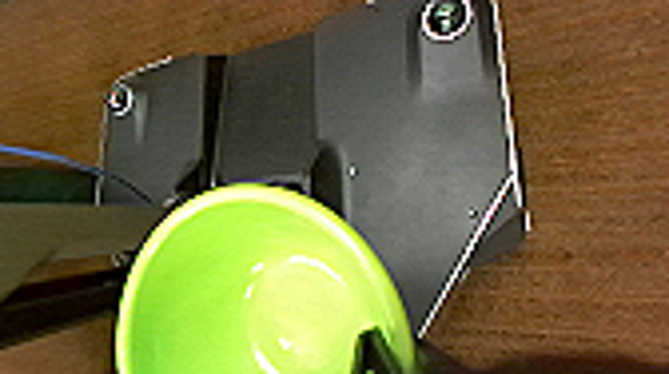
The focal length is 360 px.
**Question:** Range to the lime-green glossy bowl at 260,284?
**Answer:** Around 17.1 cm.

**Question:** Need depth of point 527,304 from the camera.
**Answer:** Around 55.2 cm.

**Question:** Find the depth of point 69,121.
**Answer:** Around 102.1 cm.

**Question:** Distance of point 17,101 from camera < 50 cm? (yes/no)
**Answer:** No.

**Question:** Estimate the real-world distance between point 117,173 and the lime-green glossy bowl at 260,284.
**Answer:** Around 55.3 cm.

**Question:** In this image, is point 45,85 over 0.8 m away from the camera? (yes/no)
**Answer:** Yes.

